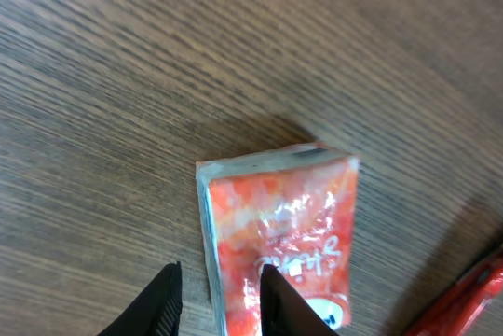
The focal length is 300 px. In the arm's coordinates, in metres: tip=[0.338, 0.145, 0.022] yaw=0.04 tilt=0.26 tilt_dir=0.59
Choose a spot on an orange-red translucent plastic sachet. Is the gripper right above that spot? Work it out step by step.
Orange-red translucent plastic sachet: at (289, 234)
Going straight down, the gripper lands at: (220, 278)
Error right in the image ≈ 0.023 m
Error up in the image ≈ 0.013 m
Image right, in the arm's axes = (cos(yaw), sin(yaw)) = (cos(0.04), sin(0.04)) = (0.999, 0.040)
Image up, in the arm's axes = (-sin(yaw), cos(yaw)) = (-0.040, 0.999)
Move = error right × image right + error up × image up = 0.023 × (0.999, 0.040) + 0.013 × (-0.040, 0.999) = (0.022, 0.014) m
New position = tip + move = (0.338, 0.145) + (0.022, 0.014) = (0.360, 0.159) m
Distance to move = √(0.022² + 0.014²) = 0.026 m
Lined up (within 0.02 m)? 0.026 ≥ 0.02, so no
